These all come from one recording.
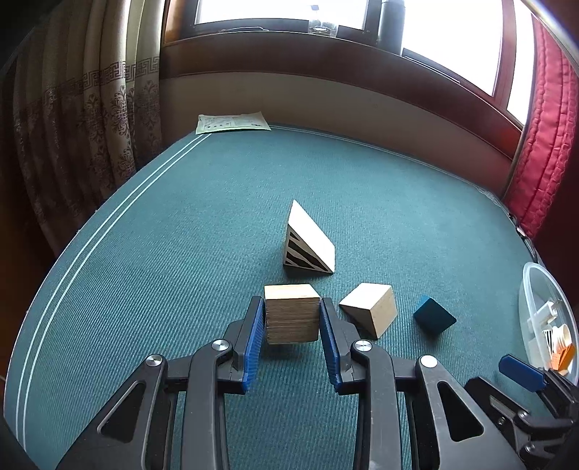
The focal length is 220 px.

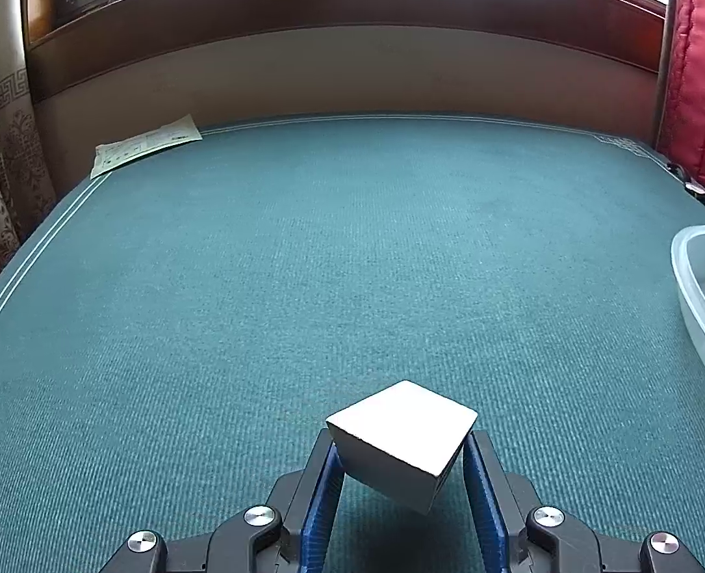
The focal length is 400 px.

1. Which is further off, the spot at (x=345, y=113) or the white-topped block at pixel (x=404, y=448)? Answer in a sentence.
The spot at (x=345, y=113) sits farther back.
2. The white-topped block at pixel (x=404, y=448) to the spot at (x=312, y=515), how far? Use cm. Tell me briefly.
Approximately 2.6 centimeters.
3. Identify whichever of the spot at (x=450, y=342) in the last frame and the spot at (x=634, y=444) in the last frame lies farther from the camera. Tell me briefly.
The spot at (x=450, y=342) in the last frame.
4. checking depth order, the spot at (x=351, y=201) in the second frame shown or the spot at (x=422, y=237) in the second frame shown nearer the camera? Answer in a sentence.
It's the spot at (x=422, y=237) in the second frame shown.
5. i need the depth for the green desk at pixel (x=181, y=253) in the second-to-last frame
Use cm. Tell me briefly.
Around 16.6 centimeters.
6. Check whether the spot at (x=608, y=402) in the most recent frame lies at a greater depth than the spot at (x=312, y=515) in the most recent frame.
yes
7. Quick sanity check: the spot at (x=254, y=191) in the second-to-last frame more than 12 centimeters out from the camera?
yes
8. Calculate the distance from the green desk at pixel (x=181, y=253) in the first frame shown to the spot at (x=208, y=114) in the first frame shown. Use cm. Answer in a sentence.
It comes to 48.0 centimeters.
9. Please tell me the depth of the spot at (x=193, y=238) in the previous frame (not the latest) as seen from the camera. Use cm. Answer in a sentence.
It's roughly 17.9 centimeters from the lens.
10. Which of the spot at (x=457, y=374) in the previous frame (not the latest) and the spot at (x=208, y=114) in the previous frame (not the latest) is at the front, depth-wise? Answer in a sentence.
The nearer one is the spot at (x=457, y=374) in the previous frame (not the latest).
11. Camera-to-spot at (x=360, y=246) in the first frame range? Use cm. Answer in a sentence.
Its depth is about 19.9 centimeters.
